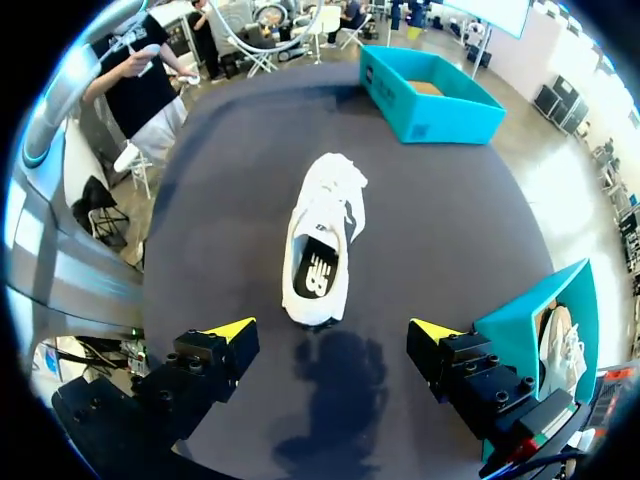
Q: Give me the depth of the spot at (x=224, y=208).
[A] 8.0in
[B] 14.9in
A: B
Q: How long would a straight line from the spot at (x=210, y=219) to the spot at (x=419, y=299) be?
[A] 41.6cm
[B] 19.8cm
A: A
